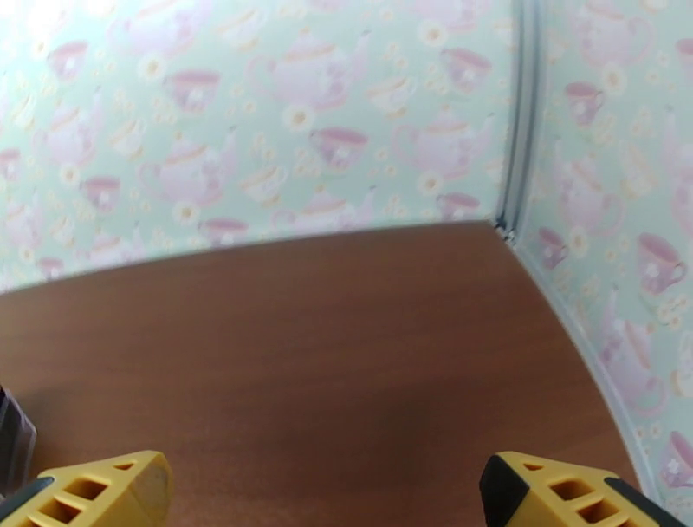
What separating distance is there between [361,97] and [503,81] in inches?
7.60

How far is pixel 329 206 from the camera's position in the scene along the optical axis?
1.545ft

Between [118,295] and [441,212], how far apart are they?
0.44 metres

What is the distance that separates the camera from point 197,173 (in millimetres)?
415

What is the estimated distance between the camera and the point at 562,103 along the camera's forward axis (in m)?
0.34

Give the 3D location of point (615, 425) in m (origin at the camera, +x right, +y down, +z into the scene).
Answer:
(0.241, 0.121, 0.229)

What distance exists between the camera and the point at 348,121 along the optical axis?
40.3cm

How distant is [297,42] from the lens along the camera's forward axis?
33.4 cm

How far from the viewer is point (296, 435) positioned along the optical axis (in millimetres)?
253

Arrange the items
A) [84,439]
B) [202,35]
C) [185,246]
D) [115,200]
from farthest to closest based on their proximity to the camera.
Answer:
[185,246] > [115,200] > [202,35] > [84,439]

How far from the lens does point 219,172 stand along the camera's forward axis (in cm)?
42.0

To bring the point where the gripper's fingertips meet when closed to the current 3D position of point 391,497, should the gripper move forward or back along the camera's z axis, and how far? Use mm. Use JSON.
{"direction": "forward", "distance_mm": 125}

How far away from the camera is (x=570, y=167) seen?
0.36 meters

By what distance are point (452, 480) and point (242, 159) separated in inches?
15.76

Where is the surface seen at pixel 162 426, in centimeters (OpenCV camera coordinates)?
(-14.3, 11.1, 25.1)

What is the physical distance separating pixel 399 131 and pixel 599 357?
36.7cm

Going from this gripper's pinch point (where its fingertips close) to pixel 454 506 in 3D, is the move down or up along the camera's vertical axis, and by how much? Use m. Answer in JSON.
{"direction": "down", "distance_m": 0.100}

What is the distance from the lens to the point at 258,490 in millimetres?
219

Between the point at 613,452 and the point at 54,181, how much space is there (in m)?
0.71

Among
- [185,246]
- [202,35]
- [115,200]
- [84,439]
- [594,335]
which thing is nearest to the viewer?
[84,439]

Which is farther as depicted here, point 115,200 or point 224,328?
point 115,200

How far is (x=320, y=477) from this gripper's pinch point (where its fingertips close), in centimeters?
16.1

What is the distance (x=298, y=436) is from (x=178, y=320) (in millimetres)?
174

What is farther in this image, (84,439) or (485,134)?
(485,134)

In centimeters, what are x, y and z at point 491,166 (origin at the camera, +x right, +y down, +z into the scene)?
(21.0, -16.7, 45.9)

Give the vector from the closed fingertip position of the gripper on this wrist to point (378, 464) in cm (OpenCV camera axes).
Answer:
(2.4, 7.5, 14.5)

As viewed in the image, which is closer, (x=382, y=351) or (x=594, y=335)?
(x=382, y=351)
